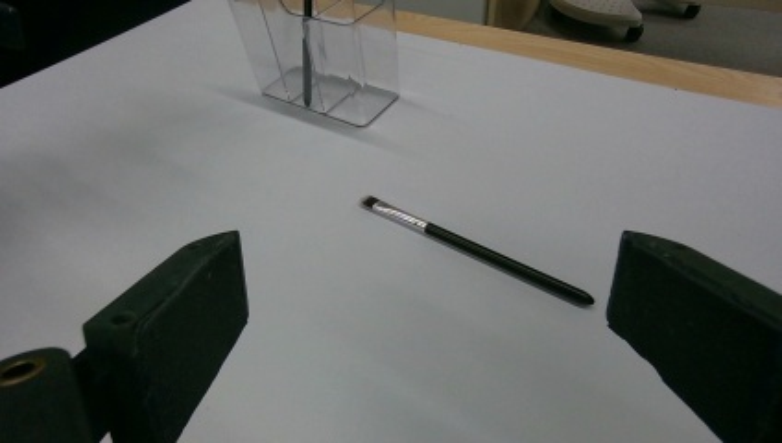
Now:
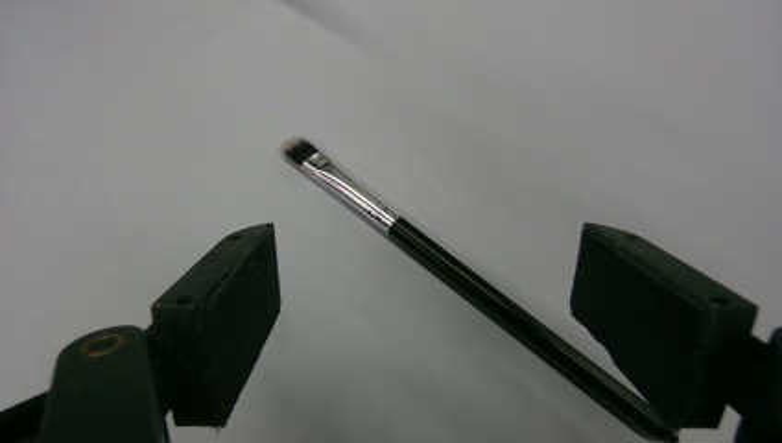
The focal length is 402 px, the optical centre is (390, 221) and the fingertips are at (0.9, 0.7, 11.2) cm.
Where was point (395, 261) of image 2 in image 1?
[430, 247]
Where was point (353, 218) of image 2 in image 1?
[401, 229]
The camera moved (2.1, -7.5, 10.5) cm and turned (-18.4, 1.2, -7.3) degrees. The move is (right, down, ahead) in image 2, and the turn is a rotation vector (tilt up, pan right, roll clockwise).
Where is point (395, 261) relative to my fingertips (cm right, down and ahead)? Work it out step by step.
In image 1: (430, 247)
Lens distortion: small
Corrected for the turn = (430, 247) rotated by (18.4, -1.2, 7.3) degrees = (427, 121)
Parallax in y = 121 − 261 = -140 px
Pixels from centre = 121 − 221 = -100 px
Depth = (focal length × move down − pixels from centre × move ahead) ÷ parallax = (402 × (-7.5) − (-100) × 10.5) ÷ (-140) = (-3015 − (-1050)) ÷ (-140) = -1965 ÷ (-140) = 14.0 cm
Right of the camera = (x − centre x) × depth ÷ focal length = (395 − 390) × 14.0 ÷ 402 = 0.2 cm
Down from the camera = (y − centre y) × depth ÷ focal length = (261 − 221) × 14.0 ÷ 402 = 1.4 cm
Offset = (right, down, depth) − fingertips = (0.2, 1.4, 14.0) − (0.9, 0.7, 11.2) = (-0.7, 0.7, 2.8) cm
Would the fingertips close on that exact spot? no
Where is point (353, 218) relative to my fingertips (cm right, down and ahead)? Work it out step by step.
In image 1: (401, 229)
Lens distortion: small
Corrected for the turn = (401, 229) rotated by (18.4, -1.2, 7.3) degrees = (400, 97)
Parallax in y = 97 − 218 = -121 px
Pixels from centre = 97 − 221 = -124 px
Depth = (focal length × move down − pixels from centre × move ahead) ÷ parallax = (402 × (-7.5) − (-124) × 10.5) ÷ (-121) = (-3015 − (-1302)) ÷ (-121) = -1713 ÷ (-121) = 14.2 cm
Right of the camera = (x − centre x) × depth ÷ focal length = (353 − 390) × 14.2 ÷ 402 = -1.3 cm
Down from the camera = (y − centre y) × depth ÷ focal length = (218 − 221) × 14.2 ÷ 402 = -0.1 cm
Offset = (right, down, depth) − fingertips = (-1.3, -0.1, 14.2) − (0.9, 0.7, 11.2) = (-2.2, -0.8, 3.0) cm
Would the fingertips close on that exact spot? no
